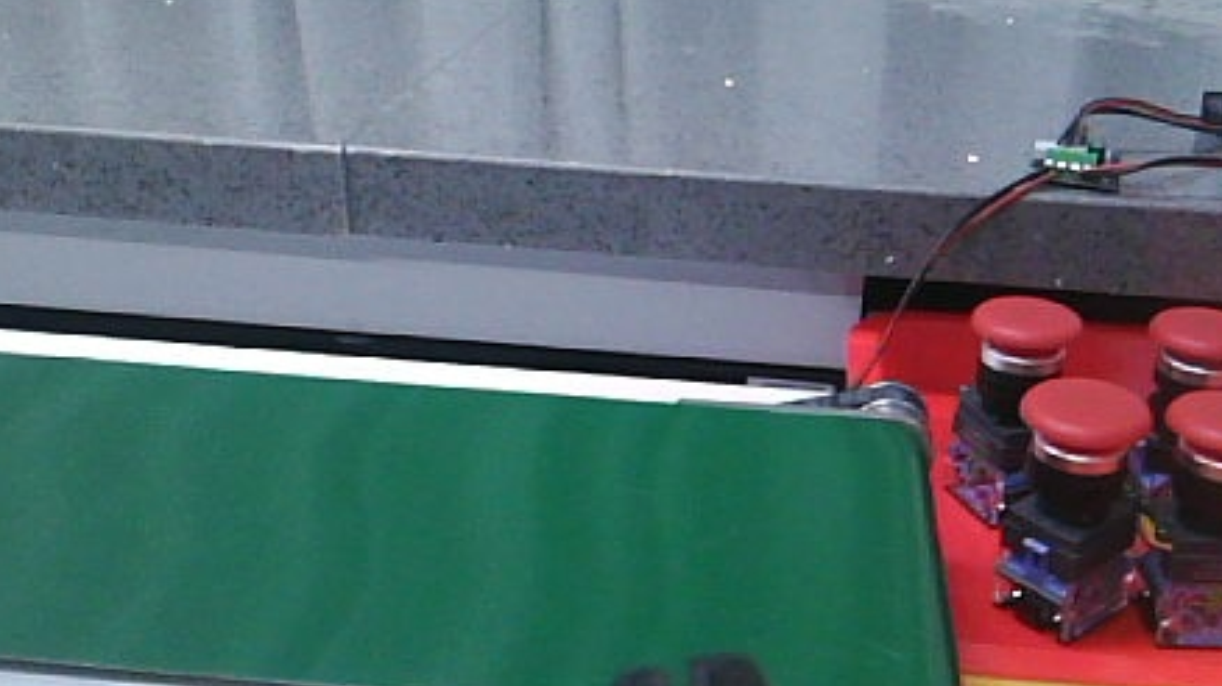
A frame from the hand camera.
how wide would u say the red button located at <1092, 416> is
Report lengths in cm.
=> 3.7 centimetres
